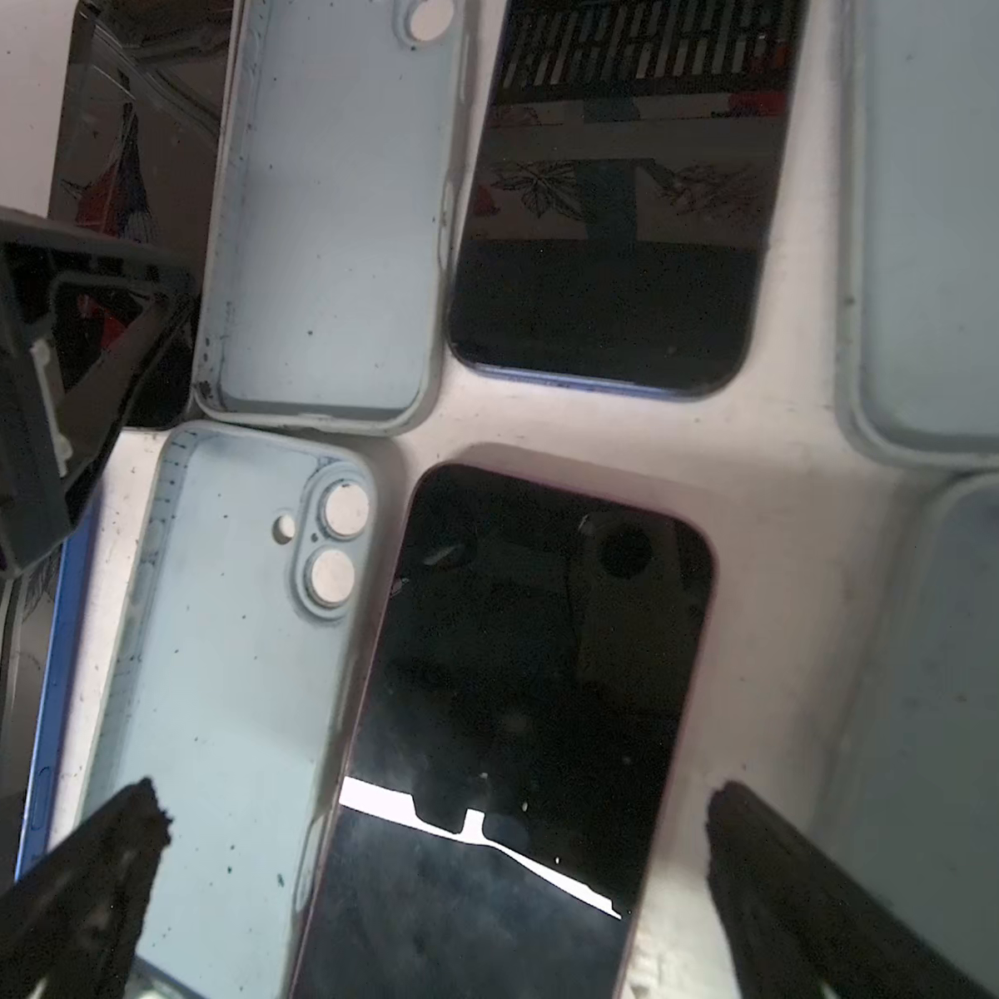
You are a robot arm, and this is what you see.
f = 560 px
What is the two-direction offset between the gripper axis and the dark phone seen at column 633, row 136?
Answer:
right 51 millimetres, then up 98 millimetres
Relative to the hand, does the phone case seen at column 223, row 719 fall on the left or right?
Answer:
left
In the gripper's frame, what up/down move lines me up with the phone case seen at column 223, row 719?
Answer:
down 38 millimetres
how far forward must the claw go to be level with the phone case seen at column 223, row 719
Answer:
54 millimetres
